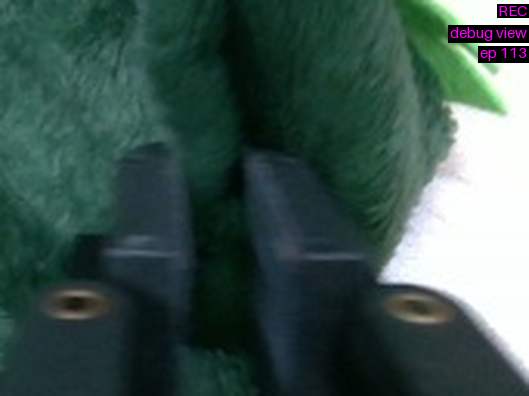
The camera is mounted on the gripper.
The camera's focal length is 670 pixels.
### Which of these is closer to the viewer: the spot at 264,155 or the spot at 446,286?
spot at 264,155

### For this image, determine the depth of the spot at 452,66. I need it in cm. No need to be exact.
11

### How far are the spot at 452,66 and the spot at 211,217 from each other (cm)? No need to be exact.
5

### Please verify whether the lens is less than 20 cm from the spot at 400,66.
yep

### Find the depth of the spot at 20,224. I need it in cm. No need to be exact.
9

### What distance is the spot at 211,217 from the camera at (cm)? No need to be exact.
9

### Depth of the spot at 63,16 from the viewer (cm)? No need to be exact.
10

